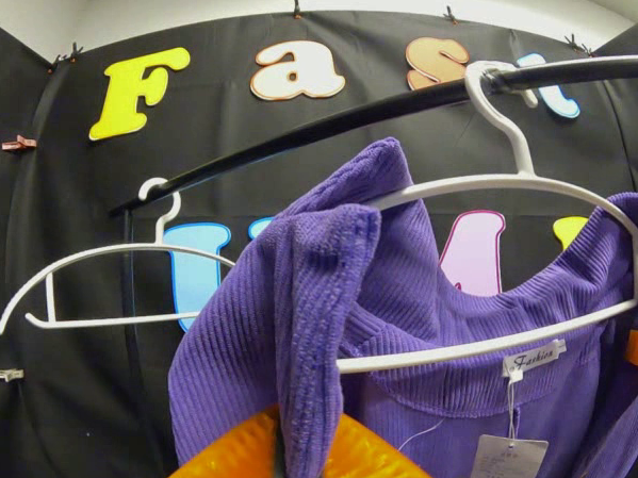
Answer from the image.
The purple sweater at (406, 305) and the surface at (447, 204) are 63 centimeters apart.
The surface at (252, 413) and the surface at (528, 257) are 81 centimeters apart.
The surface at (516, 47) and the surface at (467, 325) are 117 centimeters apart.
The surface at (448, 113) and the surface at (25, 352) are 135 centimeters apart.
